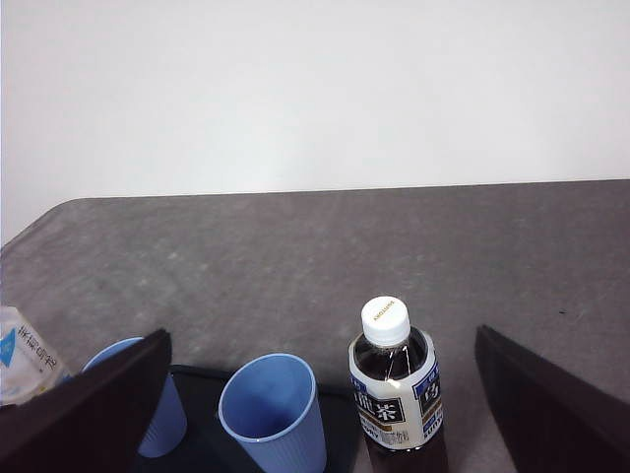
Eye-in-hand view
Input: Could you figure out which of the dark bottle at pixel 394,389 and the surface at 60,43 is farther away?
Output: The surface at 60,43
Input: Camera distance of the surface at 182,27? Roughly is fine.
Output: 718 mm
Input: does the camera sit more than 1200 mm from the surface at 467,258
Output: No
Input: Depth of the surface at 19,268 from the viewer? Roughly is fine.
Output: 809 mm
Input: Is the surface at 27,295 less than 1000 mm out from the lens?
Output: Yes
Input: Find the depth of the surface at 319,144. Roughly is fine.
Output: 781 mm
